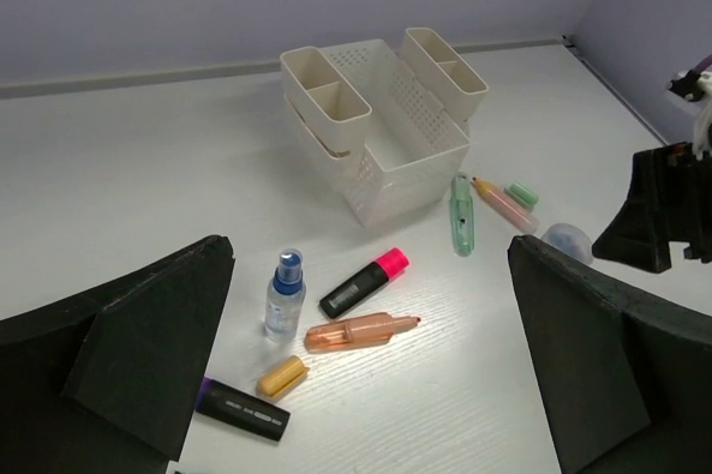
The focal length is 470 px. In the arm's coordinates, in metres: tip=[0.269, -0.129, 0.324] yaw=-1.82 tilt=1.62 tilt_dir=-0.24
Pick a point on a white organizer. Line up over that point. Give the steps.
White organizer: at (396, 180)
Spot straight below the gripper: (296, 466)
Gap right in the picture ≈ 0.068 m
Gap up in the picture ≈ 0.255 m
Picture right, in the arm's axes = (cos(yaw), sin(yaw)) = (cos(-1.82), sin(-1.82)) = (-0.247, -0.969)
Picture up, in the arm's axes = (-sin(yaw), cos(yaw)) = (0.969, -0.247)
Move = gap right × picture right + gap up × picture up = 0.068 × (-0.247, -0.969) + 0.255 × (0.969, -0.247) = (0.230, -0.129) m
Goal = tip + move = (0.269, -0.129) + (0.230, -0.129) = (0.499, -0.258) m
Distance to move = √(0.230² + (-0.129)²) = 0.264 m
Lined up before moving (within 0.02 m)? 0.264 ≥ 0.02, so no
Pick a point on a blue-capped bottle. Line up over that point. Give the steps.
Blue-capped bottle: at (285, 292)
Spot straight below the gripper: (296, 466)
Gap right in the picture ≈ -0.029 m
Gap up in the picture ≈ 0.100 m
Picture right, in the arm's axes = (cos(yaw), sin(yaw)) = (cos(-1.82), sin(-1.82)) = (-0.247, -0.969)
Picture up, in the arm's axes = (-sin(yaw), cos(yaw)) = (0.969, -0.247)
Move = gap right × picture right + gap up × picture up = -0.029 × (-0.247, -0.969) + 0.100 × (0.969, -0.247) = (0.104, 0.003) m
Goal = tip + move = (0.269, -0.129) + (0.104, 0.003) = (0.373, -0.126) m
Distance to move = √(0.104² + 0.003²) = 0.104 m
Lined up before moving (within 0.02 m)? 0.104 ≥ 0.02, so no
